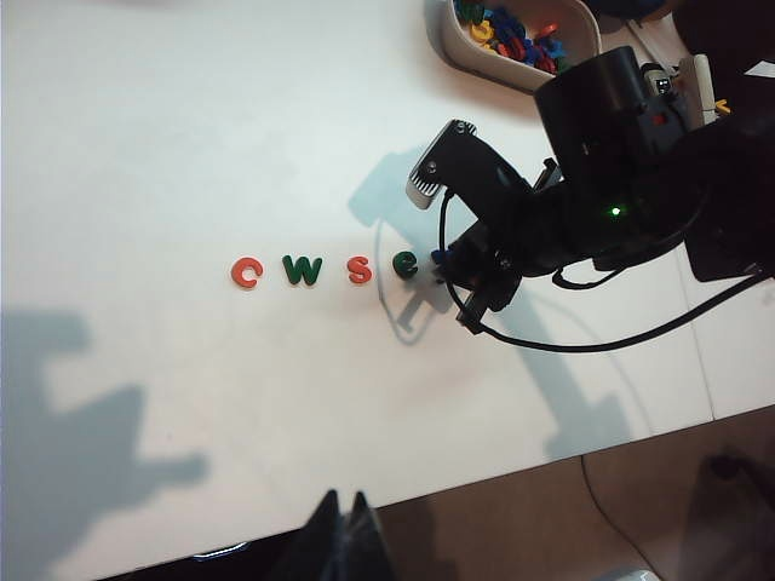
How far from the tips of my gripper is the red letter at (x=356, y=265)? 0.391 m
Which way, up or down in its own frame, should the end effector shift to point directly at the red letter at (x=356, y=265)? down
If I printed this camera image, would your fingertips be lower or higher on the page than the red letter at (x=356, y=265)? lower
